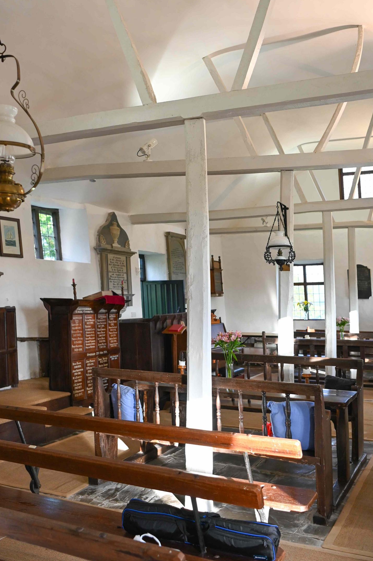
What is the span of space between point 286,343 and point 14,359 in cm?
357

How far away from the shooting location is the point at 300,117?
9.11 metres

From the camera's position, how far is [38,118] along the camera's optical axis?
5961 mm

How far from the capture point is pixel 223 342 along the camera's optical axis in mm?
5441

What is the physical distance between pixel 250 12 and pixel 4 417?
14.8 feet

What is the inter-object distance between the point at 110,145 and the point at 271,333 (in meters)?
7.47

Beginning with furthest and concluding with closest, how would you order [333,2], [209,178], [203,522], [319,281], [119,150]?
[319,281] > [209,178] > [119,150] > [333,2] > [203,522]

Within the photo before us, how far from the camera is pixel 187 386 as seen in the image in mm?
3823

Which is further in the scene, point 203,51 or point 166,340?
point 166,340

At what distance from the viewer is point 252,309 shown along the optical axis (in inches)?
543

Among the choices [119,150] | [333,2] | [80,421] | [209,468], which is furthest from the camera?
[119,150]

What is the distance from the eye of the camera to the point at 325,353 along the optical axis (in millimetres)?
8573

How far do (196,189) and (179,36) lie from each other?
2667 mm

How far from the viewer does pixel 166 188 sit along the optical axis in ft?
33.5

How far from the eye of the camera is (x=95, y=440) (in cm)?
442

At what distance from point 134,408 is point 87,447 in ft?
3.56

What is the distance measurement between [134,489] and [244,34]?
193 inches

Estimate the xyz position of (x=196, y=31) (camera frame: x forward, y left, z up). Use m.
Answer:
(5.60, -0.11, 2.75)

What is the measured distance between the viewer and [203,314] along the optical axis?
12.4 ft

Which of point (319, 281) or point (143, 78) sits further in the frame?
point (319, 281)

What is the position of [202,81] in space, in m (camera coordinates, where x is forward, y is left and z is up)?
(7.16, -0.23, 2.80)

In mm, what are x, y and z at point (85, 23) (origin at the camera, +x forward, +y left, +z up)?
(4897, 979, 2498)

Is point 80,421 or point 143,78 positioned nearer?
point 80,421
